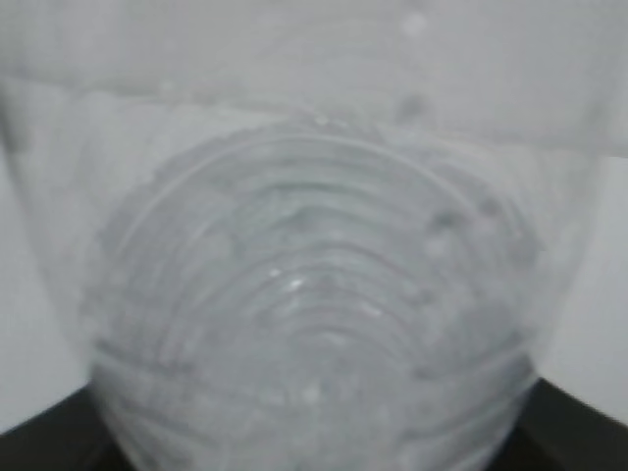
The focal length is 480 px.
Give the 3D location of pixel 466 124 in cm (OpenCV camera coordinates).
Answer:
(12.0, -7.5, 38.7)

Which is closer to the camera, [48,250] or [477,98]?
[48,250]

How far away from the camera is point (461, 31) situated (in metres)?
0.35

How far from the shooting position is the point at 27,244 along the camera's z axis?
0.31m

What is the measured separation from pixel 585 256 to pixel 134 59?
1.292 ft

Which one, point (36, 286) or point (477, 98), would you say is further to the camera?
point (477, 98)

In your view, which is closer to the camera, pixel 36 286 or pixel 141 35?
pixel 36 286

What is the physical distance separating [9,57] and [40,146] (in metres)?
0.16

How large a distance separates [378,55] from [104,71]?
10.23 inches

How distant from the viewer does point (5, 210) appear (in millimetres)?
335

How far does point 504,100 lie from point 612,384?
0.22 metres

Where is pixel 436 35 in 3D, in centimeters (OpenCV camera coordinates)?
(9.0, -13.6, 36.2)

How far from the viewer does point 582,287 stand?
265mm

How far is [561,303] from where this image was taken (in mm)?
257

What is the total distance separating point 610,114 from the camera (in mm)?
354

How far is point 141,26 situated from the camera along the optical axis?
0.42 metres

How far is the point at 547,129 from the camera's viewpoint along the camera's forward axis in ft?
1.23

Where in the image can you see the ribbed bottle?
(314, 294)
